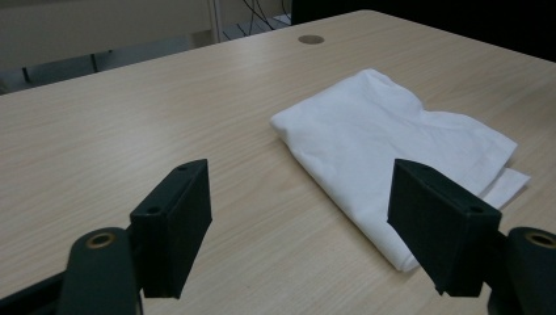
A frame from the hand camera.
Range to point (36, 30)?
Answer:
roughly 1197 mm
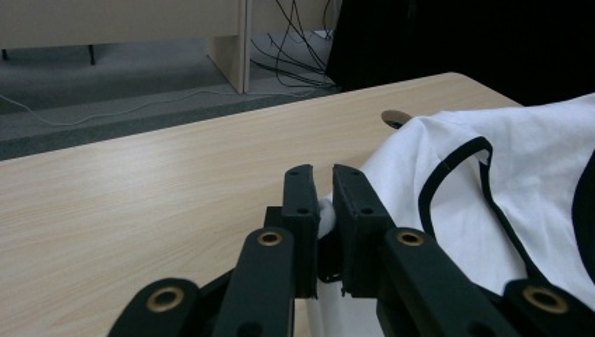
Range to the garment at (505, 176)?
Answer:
roughly 236 mm
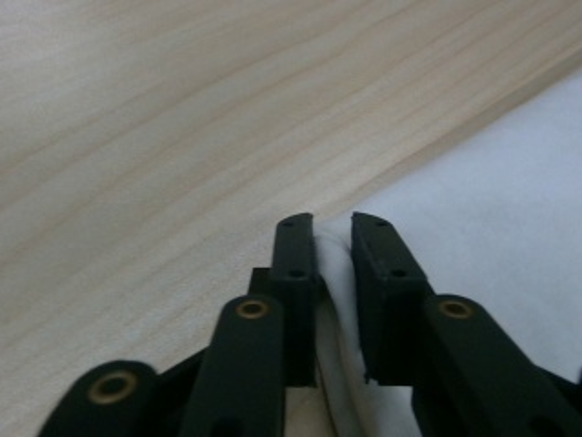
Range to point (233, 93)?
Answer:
roughly 137 mm
